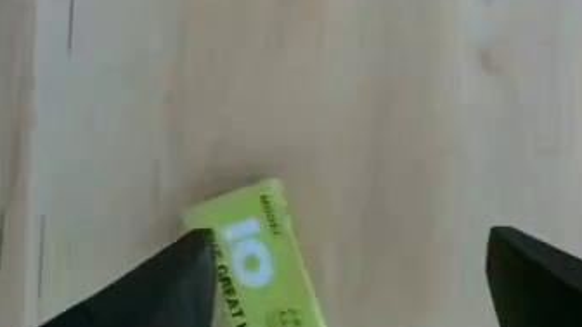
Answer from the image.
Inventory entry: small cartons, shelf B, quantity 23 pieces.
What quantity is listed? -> The listed quantity is 23 pieces.
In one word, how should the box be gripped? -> Gently
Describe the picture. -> A small yellow-green box with printed text lies on a light wooden surface, with dark gripper fingers at the lower left and right edges.
which of the yellow-green box at (x=258, y=303) and the spot at pixel (x=579, y=263) does the camera see from farther away -> the yellow-green box at (x=258, y=303)
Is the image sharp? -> No, it looks rather soft and blurry.
what's the real distance the yellow-green box at (x=258, y=303) to the spot at pixel (x=355, y=21)
(Unit: mm) -> 93 mm
